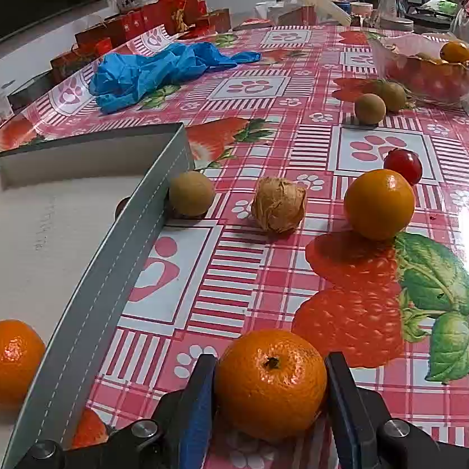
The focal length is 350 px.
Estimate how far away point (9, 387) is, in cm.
10.3
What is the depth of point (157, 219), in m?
0.18
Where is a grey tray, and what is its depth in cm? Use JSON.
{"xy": [135, 249], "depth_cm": 16.3}
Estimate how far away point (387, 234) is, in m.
0.16
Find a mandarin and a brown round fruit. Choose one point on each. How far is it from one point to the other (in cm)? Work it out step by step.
Mandarin: pixel (270, 384), depth ≈ 9.8 cm
Brown round fruit: pixel (191, 193), depth ≈ 18.0 cm
Offset across the image ≈ 8.7 cm
Depth offset = 18.0 − 9.8 = 8.2 cm
Distance = √(offset across the image² + depth offset²) = √(8.7² + 8.2²) = 12.0 cm
